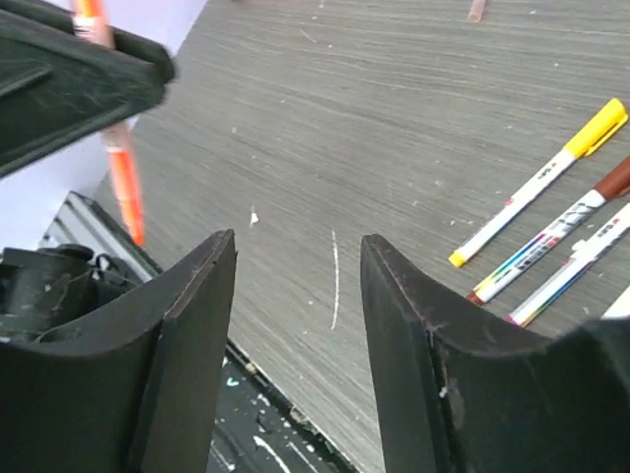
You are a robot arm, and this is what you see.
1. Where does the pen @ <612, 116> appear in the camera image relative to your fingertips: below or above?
Above.
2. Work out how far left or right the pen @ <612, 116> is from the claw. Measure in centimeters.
18.9 cm to the right.
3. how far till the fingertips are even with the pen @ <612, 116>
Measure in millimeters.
141 mm.
